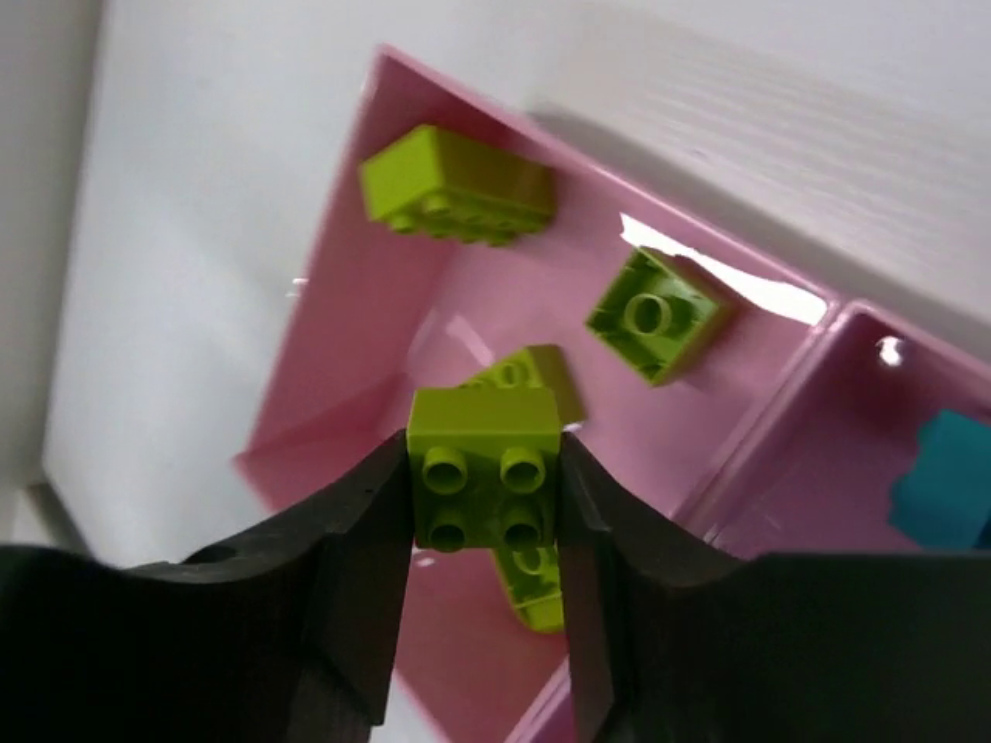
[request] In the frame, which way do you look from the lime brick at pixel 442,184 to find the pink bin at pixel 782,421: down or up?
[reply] Down
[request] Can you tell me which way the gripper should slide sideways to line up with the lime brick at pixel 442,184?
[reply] Left
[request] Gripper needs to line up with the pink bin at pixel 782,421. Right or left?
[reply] Right
